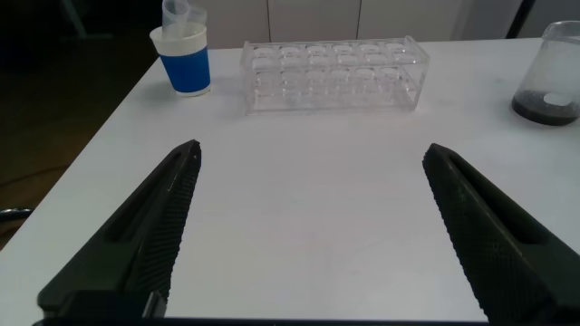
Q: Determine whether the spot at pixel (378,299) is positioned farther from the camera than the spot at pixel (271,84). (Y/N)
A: N.
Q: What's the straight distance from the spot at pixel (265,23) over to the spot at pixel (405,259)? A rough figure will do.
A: 1292 millimeters.
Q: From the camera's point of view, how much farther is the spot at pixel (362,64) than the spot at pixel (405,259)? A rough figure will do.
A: 136 millimeters.
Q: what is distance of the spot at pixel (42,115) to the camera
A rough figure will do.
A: 1915 millimeters.
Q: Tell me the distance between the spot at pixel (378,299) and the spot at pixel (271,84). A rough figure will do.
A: 282 millimeters.
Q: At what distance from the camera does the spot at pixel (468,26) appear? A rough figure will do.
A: 1228 millimeters.
